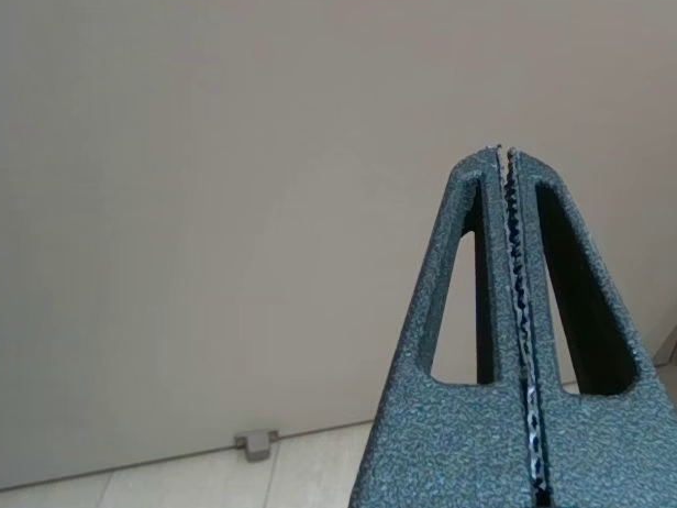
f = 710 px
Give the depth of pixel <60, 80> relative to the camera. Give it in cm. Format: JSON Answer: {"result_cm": 60.0}
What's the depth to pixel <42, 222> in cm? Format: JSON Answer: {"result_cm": 68.0}
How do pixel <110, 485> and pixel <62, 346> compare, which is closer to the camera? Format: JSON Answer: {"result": "pixel <62, 346>"}
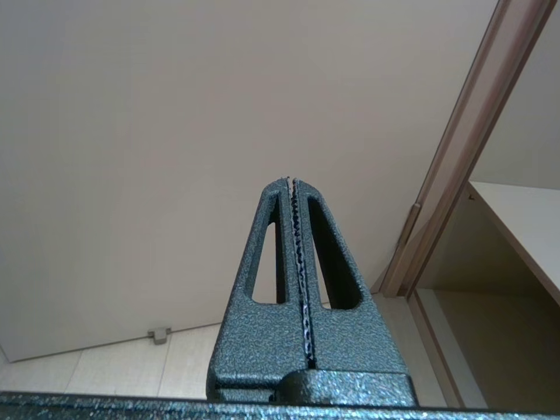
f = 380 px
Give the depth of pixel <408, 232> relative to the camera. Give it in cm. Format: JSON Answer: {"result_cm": 92.3}
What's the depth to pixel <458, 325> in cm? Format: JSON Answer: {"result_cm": 97.4}
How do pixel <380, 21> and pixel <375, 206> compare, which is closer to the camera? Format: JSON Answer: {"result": "pixel <380, 21>"}
